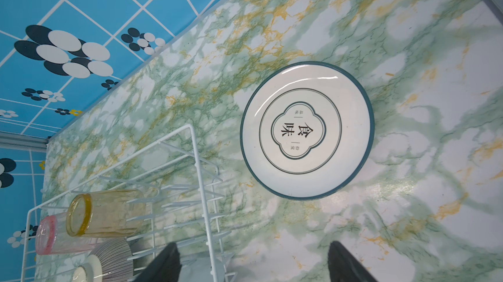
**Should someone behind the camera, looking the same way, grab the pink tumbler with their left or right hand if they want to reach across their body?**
right

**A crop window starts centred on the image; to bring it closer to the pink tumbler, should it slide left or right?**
left

